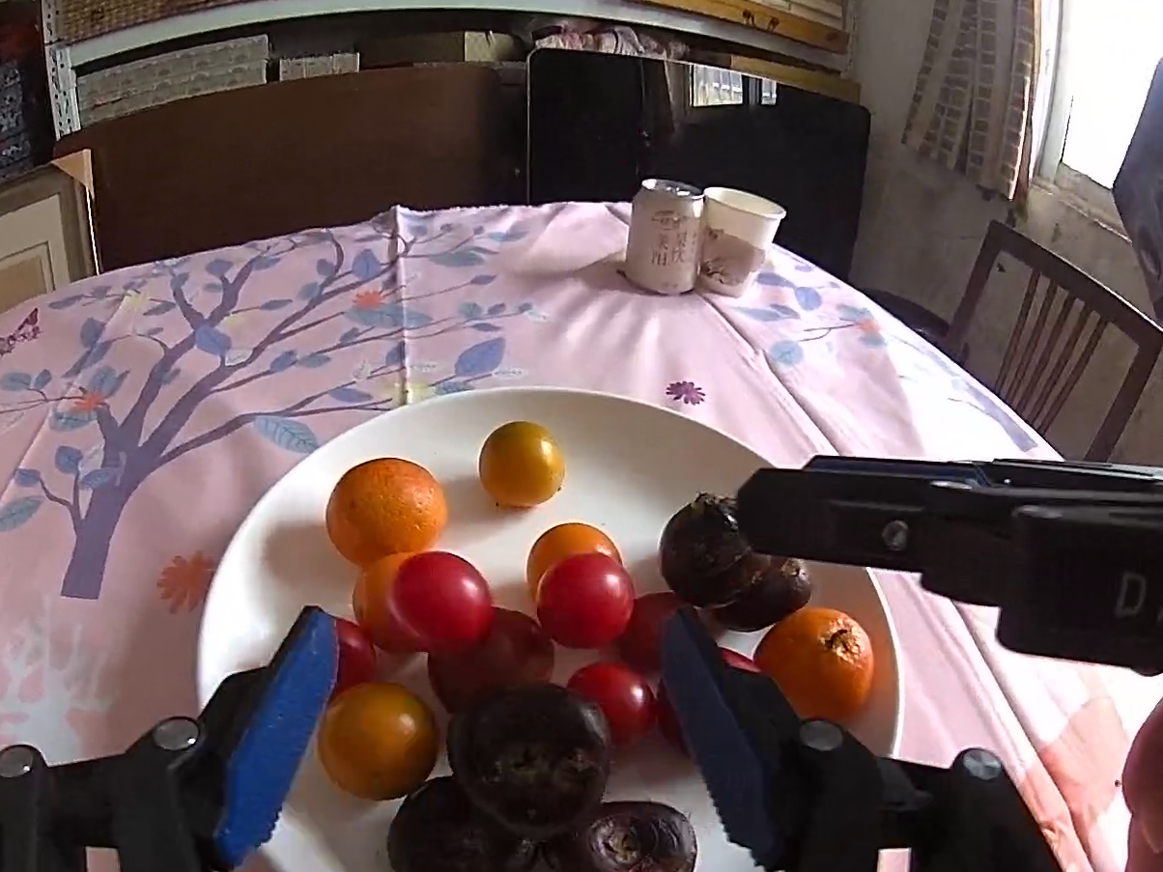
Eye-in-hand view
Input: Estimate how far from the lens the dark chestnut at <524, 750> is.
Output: 14.0cm.
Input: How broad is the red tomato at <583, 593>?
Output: 3.1cm.
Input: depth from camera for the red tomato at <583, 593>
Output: 17.9cm.
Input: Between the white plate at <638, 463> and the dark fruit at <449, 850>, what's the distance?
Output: 19.9cm.
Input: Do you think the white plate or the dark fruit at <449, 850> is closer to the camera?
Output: The dark fruit.
